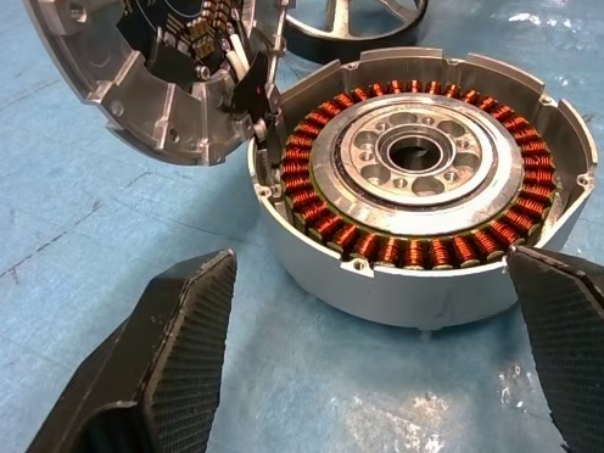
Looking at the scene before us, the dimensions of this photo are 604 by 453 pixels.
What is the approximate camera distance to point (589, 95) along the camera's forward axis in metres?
0.19

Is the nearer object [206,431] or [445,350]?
[206,431]

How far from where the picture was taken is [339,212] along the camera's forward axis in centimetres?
12.8

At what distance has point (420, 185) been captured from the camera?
131 mm

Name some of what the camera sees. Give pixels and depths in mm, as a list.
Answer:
- motor housing (425, 199): 124 mm

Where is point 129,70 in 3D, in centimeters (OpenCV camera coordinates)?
(-3.3, -3.1, 9.5)

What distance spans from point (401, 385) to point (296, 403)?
0.087 ft

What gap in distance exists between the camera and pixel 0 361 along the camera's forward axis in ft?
0.45

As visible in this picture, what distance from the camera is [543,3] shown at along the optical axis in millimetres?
240

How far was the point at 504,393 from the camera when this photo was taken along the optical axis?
0.379ft

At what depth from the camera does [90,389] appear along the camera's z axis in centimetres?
6.3

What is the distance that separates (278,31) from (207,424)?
0.11 m

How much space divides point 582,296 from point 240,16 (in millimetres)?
112

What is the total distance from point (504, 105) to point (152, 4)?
106mm

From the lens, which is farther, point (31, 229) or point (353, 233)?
point (31, 229)

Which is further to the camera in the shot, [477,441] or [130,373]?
[477,441]

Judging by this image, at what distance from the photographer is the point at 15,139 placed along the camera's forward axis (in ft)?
0.67

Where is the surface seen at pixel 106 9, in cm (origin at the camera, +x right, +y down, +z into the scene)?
(-3.6, -4.0, 9.0)
